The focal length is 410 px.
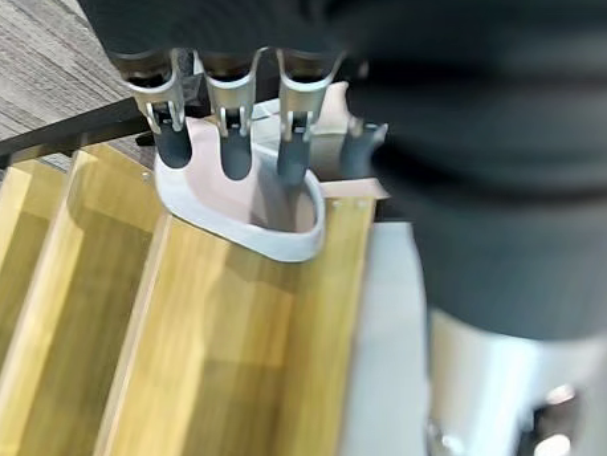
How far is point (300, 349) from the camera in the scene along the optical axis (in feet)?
1.403

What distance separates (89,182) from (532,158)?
1.553 ft

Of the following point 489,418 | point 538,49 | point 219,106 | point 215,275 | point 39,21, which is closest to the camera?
point 538,49

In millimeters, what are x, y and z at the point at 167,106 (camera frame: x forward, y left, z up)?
(139, 46, 41)

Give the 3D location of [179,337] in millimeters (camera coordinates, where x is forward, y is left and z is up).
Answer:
(331, 102, -90)

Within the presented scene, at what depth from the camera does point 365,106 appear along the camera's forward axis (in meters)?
0.060

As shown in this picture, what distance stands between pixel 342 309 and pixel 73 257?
0.942ft

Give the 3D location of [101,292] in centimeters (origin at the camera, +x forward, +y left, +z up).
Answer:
(44.6, 22.3, -7.1)

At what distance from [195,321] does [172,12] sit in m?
0.304

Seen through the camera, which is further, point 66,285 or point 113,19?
point 66,285

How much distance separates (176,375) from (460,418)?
310 mm

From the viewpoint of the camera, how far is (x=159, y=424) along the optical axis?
0.319 metres

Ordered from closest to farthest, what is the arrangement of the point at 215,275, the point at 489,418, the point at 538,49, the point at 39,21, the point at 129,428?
the point at 538,49 < the point at 489,418 < the point at 129,428 < the point at 215,275 < the point at 39,21

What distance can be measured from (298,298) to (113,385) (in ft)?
0.661

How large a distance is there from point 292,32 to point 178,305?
29.2cm

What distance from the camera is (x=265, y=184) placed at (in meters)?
0.363

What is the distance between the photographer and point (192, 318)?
1.121 ft

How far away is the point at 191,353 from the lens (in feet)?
1.122

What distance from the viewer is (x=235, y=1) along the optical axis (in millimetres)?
66

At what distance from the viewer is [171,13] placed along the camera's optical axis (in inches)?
2.81

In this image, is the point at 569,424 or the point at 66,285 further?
the point at 66,285

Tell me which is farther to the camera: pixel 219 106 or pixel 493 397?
pixel 219 106

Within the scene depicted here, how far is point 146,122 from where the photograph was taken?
1.118 ft
